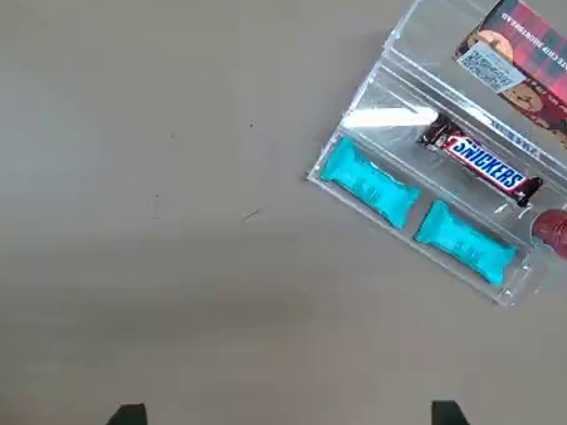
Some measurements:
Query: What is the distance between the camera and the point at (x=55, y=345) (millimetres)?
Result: about 689 millimetres
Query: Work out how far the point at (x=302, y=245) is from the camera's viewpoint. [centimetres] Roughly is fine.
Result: about 65 centimetres
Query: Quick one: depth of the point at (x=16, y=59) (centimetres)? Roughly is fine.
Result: about 66 centimetres
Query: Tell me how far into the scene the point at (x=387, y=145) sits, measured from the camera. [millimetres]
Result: about 618 millimetres
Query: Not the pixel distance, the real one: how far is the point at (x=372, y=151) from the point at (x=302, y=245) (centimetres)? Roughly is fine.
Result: about 15 centimetres
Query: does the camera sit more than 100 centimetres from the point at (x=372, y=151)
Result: no
